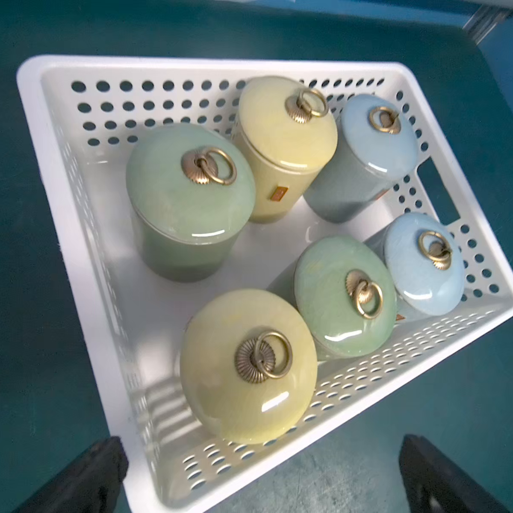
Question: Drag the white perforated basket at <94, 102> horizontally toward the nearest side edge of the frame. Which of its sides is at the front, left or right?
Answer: left

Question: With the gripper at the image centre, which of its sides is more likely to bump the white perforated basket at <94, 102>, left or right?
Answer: left

